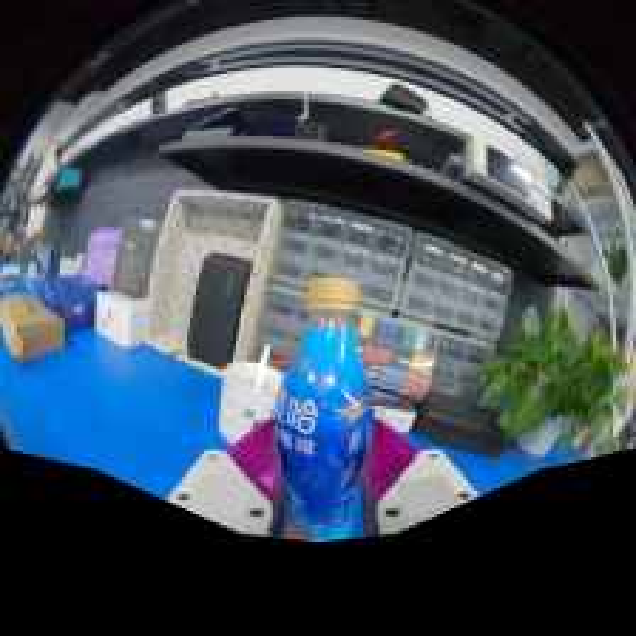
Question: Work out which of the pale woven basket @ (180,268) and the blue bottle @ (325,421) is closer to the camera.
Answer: the blue bottle

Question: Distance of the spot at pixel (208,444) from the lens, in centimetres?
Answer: roughly 26.0 centimetres

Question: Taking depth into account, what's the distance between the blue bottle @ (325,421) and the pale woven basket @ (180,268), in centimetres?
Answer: roughly 56.2 centimetres

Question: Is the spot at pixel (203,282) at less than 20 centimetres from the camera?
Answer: no

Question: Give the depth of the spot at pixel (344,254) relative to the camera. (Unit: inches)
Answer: roughly 19.7 inches

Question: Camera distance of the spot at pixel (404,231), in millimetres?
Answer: roughly 480 millimetres

